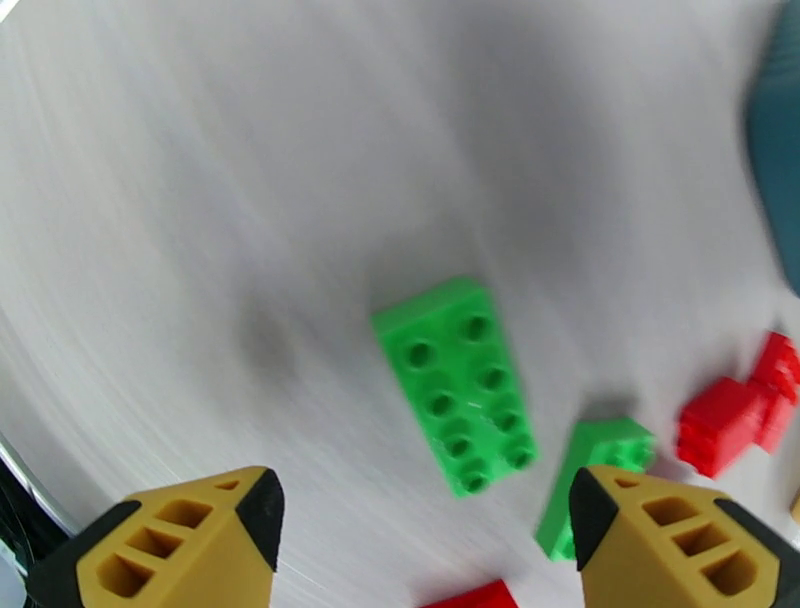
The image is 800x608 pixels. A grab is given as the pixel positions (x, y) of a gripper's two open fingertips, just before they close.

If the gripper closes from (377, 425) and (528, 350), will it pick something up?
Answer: Yes

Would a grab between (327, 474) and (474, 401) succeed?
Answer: No

